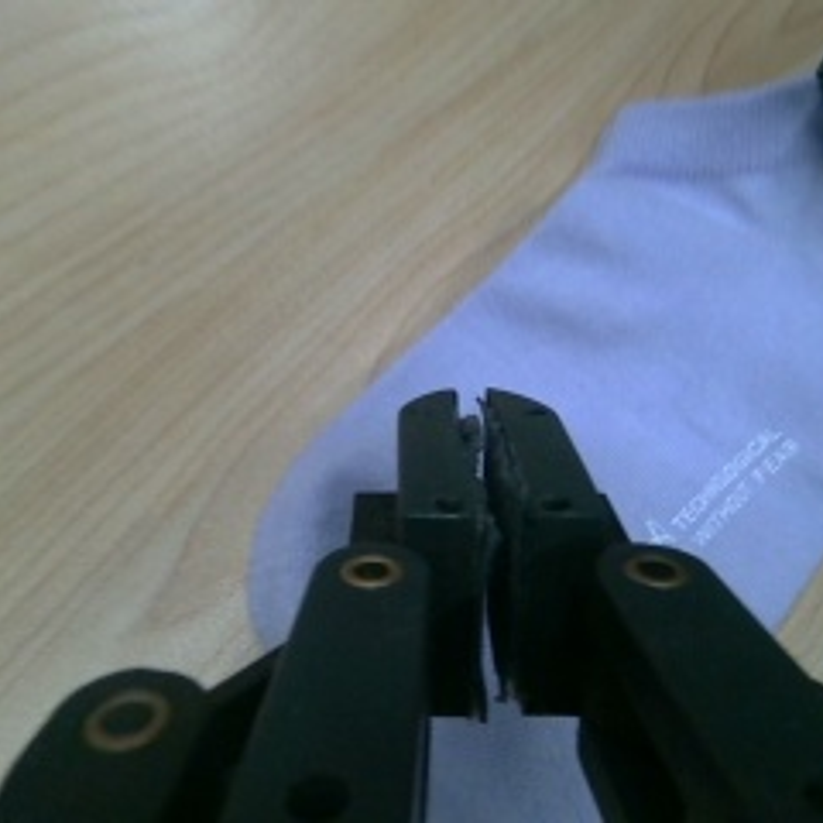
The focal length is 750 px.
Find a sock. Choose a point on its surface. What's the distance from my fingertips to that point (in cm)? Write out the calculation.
Where the fingertips would meet: pixel (458, 461), depth ≈ 11.4 cm
Sock: pixel (756, 300), depth ≈ 16.4 cm
Ahead = object depth - fingertip depth = 16.4 - 11.4 = 5.0 cm
Right of the fingertips ≈ 7.0 cm
Down from the fingertips ≈ -3.2 cm
Distance = √(ahead² + right² + down²) = √(5.0² + 7.0² + (-3.2)²) = 9.2 cm
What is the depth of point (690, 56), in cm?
19.9
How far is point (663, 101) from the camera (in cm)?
18.3
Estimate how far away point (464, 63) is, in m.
0.19
